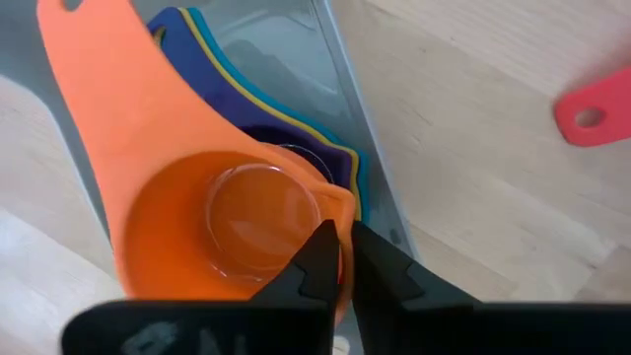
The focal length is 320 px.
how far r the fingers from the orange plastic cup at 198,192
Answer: 0.058 m.
